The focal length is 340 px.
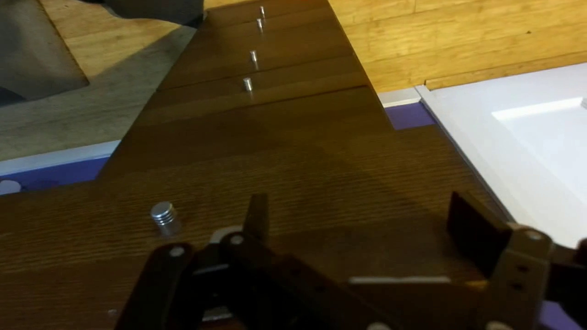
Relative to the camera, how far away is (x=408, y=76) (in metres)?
1.222

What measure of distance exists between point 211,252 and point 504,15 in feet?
4.360

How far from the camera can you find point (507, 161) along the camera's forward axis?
0.906m

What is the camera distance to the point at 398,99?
1201mm

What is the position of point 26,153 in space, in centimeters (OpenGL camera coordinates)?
(-116.2, 5.9, -145.6)

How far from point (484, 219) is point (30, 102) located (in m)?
1.627

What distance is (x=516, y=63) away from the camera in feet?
3.945

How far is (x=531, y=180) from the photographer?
84.3 centimetres

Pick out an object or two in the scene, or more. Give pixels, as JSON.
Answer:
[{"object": "knob", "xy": [163, 215]}]

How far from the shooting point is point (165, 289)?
0.296 ft

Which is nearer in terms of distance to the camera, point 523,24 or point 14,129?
point 523,24

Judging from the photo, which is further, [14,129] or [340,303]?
[14,129]

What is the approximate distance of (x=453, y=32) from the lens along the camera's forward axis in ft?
3.716

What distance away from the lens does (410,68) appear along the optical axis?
120.4cm

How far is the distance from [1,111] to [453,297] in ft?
5.701

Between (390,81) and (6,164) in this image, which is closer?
(390,81)

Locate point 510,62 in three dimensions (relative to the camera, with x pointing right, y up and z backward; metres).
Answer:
(0.765, 0.373, -1.199)

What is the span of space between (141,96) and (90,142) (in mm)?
347
